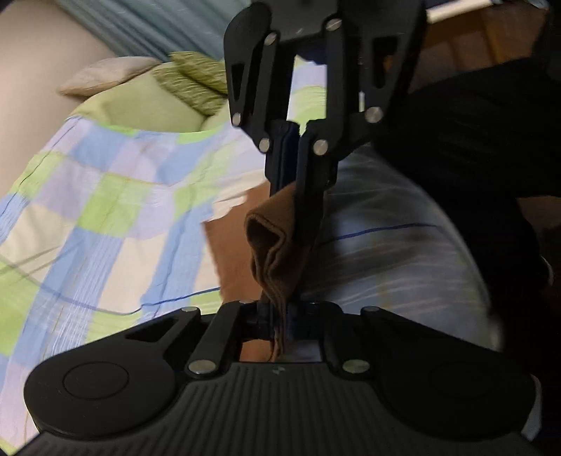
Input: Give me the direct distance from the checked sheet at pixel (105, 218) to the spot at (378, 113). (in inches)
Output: About 24.0 in.
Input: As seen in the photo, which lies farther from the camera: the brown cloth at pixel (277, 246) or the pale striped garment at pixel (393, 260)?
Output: The pale striped garment.
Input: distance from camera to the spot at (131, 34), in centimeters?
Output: About 108.2 cm.
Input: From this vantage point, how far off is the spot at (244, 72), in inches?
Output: About 4.3 in.
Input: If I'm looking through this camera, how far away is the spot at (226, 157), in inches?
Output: About 16.8 in.
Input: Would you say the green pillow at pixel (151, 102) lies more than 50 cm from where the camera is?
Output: Yes.
